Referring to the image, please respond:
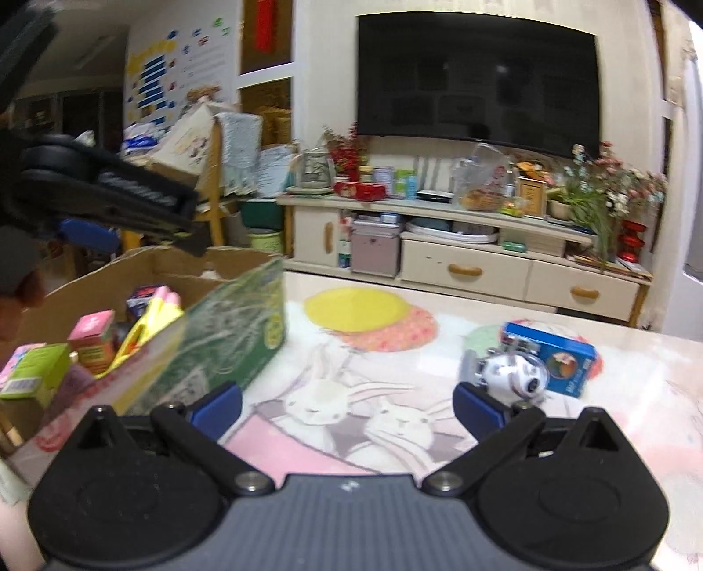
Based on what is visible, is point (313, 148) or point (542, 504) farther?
point (313, 148)

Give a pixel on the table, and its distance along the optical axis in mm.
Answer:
(374,352), 341 mm

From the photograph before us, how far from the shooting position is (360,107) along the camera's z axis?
136.4 centimetres

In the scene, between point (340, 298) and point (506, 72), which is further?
point (506, 72)

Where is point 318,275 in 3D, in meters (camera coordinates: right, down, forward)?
(-0.153, -0.163, 1.595)

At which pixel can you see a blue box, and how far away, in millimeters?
(554, 356), 260 millimeters

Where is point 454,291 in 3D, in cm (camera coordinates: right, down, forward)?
(42.8, -6.8, 129.4)

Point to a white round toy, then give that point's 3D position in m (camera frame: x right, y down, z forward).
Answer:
(514, 374), at (0.132, 0.052, 0.236)

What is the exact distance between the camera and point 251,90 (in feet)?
5.071

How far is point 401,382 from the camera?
296 mm

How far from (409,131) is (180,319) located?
146.4 cm

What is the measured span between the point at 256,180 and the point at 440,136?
3.161 ft

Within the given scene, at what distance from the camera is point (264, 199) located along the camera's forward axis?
63.08 inches

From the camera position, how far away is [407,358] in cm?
33.0

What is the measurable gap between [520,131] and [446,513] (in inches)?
60.92

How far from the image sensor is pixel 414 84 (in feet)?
4.015

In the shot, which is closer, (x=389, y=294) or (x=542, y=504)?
(x=542, y=504)

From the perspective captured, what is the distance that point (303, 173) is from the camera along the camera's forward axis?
4.884ft

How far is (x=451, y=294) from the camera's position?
1.302m

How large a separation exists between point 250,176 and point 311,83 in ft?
1.971
